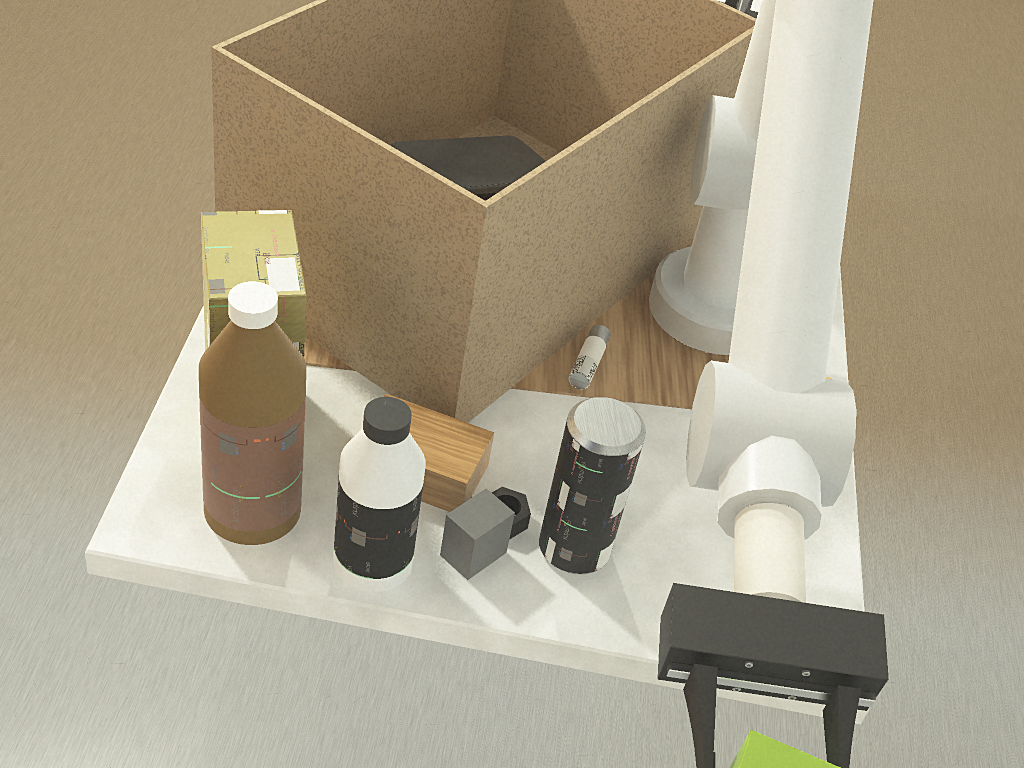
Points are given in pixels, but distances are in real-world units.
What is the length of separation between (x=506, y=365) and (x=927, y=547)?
145.3 centimetres

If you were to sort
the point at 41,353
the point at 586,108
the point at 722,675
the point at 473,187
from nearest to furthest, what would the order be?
the point at 722,675, the point at 473,187, the point at 586,108, the point at 41,353

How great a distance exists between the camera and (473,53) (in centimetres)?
126.9

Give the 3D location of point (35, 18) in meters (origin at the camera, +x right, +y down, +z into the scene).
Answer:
(-1.104, -0.847, 3.097)

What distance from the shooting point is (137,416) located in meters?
2.254

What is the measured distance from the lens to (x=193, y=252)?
257.7 centimetres

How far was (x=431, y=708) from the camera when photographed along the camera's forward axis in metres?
1.926

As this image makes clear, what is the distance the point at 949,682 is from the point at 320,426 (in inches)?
55.54

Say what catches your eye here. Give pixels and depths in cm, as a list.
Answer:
- phone [475,160]: 116.9 cm
- bottle [379,499]: 85.6 cm

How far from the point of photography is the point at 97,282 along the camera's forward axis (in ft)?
8.135

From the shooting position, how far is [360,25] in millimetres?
1104

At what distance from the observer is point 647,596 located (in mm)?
953

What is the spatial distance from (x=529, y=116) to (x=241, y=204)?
1.253 ft

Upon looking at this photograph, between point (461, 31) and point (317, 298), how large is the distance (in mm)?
329

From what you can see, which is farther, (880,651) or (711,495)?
(711,495)

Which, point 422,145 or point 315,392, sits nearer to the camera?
point 315,392

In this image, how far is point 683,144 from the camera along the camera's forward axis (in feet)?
3.651

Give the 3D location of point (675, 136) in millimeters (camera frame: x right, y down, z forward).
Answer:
(133, -202, 1089)
